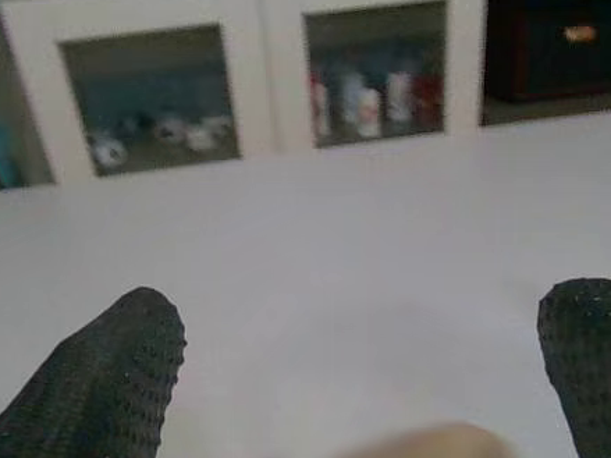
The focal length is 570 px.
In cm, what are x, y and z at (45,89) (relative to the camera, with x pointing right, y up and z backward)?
(-37.1, 19.7, -83.0)

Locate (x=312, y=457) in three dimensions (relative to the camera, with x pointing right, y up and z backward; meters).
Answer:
(0.002, -0.079, -0.191)

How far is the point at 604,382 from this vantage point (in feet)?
0.260

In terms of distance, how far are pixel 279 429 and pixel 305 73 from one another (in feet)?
2.487

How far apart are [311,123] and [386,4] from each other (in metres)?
0.211

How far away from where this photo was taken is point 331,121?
0.975 metres

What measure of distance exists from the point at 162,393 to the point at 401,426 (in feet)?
0.427

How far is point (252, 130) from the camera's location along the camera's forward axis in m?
0.911

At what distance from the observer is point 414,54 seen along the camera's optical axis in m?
0.956

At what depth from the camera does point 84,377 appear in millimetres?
69

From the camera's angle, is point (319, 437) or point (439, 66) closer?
point (319, 437)

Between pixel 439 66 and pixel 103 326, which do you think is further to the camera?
pixel 439 66

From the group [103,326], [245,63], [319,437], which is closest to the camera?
[103,326]

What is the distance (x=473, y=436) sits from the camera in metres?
0.190

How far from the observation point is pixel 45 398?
0.066 m

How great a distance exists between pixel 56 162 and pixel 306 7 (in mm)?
438

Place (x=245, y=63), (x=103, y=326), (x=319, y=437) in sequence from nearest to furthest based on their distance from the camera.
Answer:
(x=103, y=326) < (x=319, y=437) < (x=245, y=63)

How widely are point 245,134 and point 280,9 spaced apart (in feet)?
0.626

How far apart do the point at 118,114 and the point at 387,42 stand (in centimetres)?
44.1

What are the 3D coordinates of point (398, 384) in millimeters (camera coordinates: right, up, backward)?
(37, -62, -220)

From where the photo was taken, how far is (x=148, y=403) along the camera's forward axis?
83 millimetres

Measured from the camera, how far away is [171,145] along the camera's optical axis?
0.925 m
